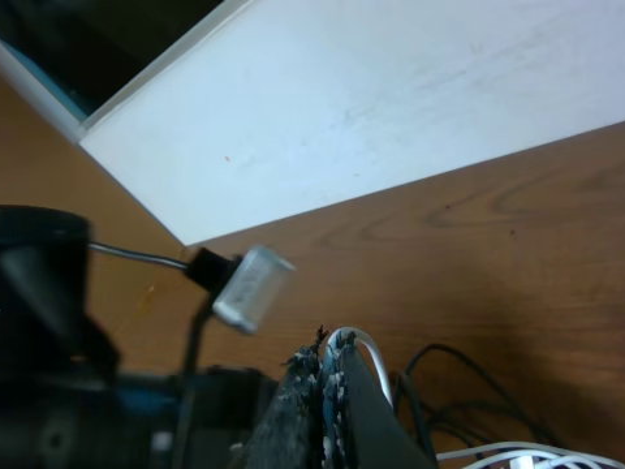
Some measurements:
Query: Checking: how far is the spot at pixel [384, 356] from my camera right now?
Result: ~18.3 inches.
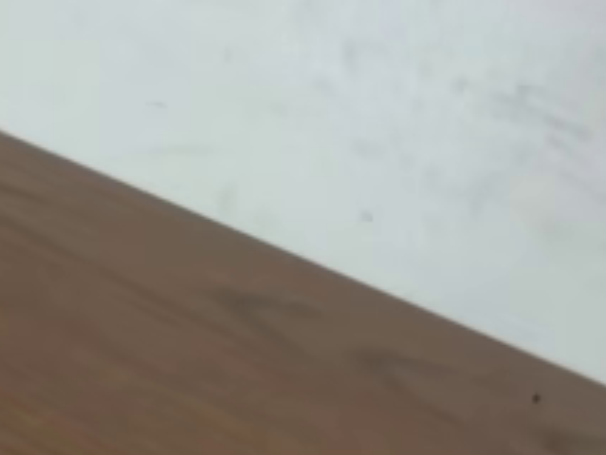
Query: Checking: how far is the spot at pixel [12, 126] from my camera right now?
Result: ~24.4 inches.
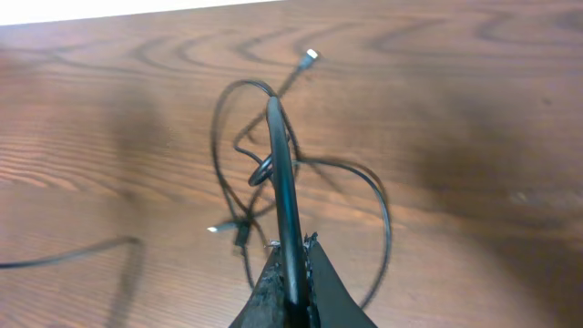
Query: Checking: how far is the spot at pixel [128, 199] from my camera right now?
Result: ~15.8 inches.
